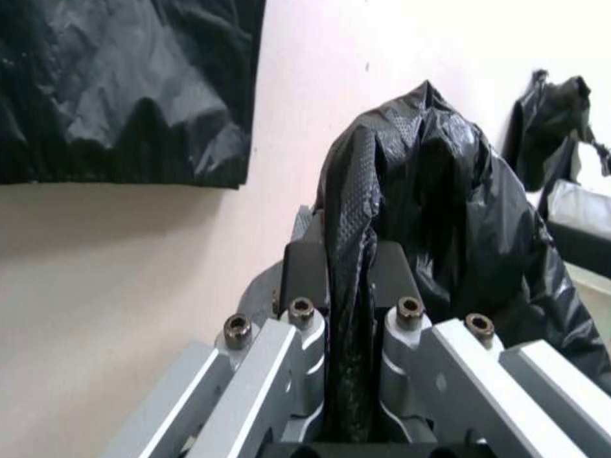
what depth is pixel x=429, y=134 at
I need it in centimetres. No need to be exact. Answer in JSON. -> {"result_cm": 15}
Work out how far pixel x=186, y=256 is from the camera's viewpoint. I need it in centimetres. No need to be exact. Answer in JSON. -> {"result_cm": 42}
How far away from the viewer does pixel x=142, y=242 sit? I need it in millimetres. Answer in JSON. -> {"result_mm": 379}
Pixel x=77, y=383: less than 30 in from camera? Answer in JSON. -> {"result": true}
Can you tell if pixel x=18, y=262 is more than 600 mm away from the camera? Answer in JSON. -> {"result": false}
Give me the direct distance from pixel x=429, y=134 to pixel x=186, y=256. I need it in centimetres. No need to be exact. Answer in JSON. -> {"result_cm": 35}
